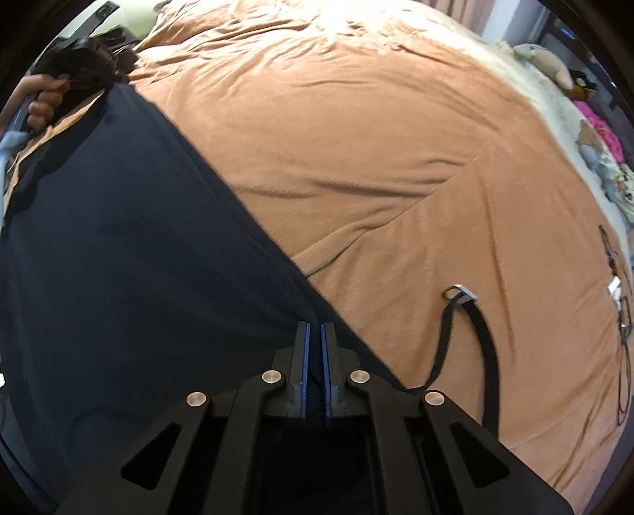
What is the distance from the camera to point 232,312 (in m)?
0.131

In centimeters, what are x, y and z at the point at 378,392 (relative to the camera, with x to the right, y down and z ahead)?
(1.9, 3.7, 6.5)

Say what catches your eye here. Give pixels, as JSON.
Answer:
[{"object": "black pants", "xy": [131, 254]}, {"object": "metal buckle", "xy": [465, 294]}, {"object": "brown bedspread", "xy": [377, 166]}]

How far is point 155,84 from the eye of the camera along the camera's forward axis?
0.980ft

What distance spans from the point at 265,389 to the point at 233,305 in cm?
7.4

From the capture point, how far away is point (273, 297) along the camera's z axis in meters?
0.134

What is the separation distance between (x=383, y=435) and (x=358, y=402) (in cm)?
1.7

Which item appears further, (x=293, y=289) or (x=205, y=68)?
(x=205, y=68)

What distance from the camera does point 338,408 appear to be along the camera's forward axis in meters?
0.064

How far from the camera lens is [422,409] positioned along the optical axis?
0.192 ft

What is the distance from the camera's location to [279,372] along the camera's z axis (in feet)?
0.243

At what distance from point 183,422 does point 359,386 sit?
0.172 feet

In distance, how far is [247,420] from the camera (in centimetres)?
5.5

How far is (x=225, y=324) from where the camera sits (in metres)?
0.129

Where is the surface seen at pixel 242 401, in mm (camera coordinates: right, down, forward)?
(-20, 39, 62)

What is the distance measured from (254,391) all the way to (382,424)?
0.038 m

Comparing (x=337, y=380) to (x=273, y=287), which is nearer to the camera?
(x=337, y=380)

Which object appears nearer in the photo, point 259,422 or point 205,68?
point 259,422
